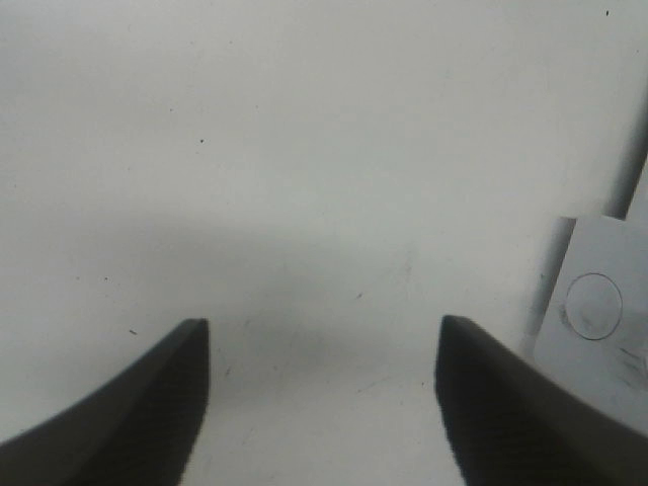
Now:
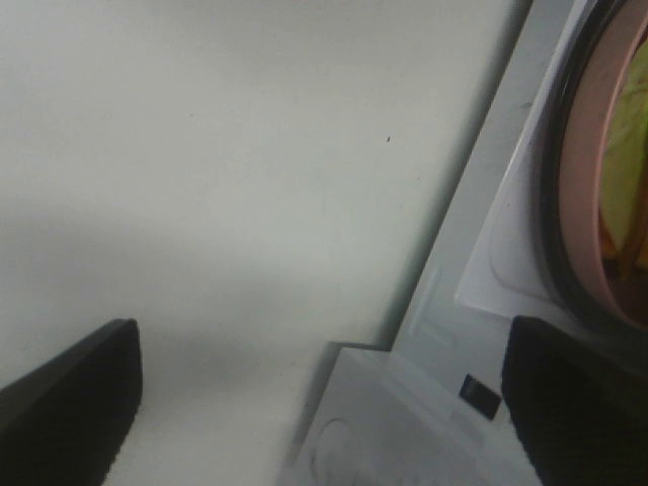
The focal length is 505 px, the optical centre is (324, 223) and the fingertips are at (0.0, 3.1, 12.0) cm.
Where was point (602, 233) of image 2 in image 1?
out of view
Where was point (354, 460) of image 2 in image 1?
[617, 302]
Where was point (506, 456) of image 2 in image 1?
out of view
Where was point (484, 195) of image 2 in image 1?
out of view
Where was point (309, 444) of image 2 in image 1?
[556, 304]
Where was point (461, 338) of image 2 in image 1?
out of view
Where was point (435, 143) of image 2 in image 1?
out of view
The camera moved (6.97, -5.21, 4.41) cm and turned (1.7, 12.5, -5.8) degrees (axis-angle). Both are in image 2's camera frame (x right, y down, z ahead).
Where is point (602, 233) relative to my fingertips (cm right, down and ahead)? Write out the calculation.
Same point in image 1: out of view, so can't triangulate
Depth ≈ 27.1 cm
Right of the camera = (x − centre x) × depth ÷ focal length = (602 − 324) × 27.1 ÷ 505 = 14.9 cm
Down from the camera = (y − centre y) × depth ÷ focal length = (233 − 223) × 27.1 ÷ 505 = 0.5 cm
From the fingertips = (right, down, depth) − fingertips = (14.9, 0.5, 27.1) − (0.0, 3.1, 12.0) = (14.9, -2.6, 15.1) cm
If I closed now, would that point be between the fingertips? no
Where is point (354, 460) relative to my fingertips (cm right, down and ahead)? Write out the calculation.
Same point in image 1: (617, 302)
Lens distortion: small
Without the rotation = (617, 302) rotated by (-1.7, -12.5, 5.8) degrees = (477, 331)
Disparity in y = 331 − 460 = -129 px
Pixels from centre = 331 − 223 = 108 px
Depth = (focal length × move down − pixels from centre × move ahead) ÷ disparity = (505 × (-5.21) − 108 × 4.41) ÷ (-129) = (-2631.05 − 476.28) ÷ (-129) = -3107.33 ÷ (-129) = 24.1 cm
Right of the camera = (x − centre x) × depth ÷ focal length = (354 − 324) × 24.1 ÷ 505 = 1.4 cm
Down from the camera = (y − centre y) × depth ÷ focal length = (460 − 223) × 24.1 ÷ 505 = 11.3 cm
From the fingertips = (right, down, depth) − fingertips = (1.4, 11.3, 24.1) − (0.0, 3.1, 12.0) = (1.4, 8.2, 12.1) cm
If I closed now, would that point be between the fingertips? no
